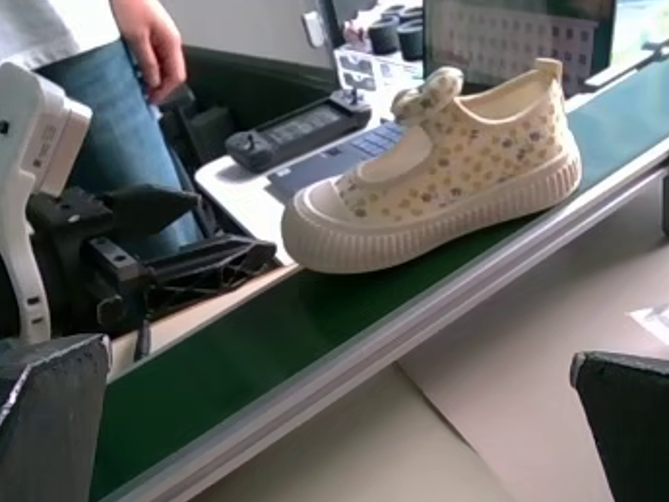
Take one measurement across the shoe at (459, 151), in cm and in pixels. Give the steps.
Physical size ≈ 15.5 cm
Edges: (284, 217), (565, 112)
Size in pixels = √((565 - 284)² + (217 - 112)²) = 300 px
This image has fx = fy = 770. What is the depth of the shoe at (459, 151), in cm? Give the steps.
Depth = focal length × physical size / size in pixels = 770 × 15.5 / 300 = 39.8 cm
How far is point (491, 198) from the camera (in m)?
0.390
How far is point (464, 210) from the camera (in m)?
0.389
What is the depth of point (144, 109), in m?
0.891
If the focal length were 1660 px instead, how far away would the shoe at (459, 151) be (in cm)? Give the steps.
Depth = focal length × physical size / size in pixels = 1660 × 15.5 / 300 = 85.8 cm
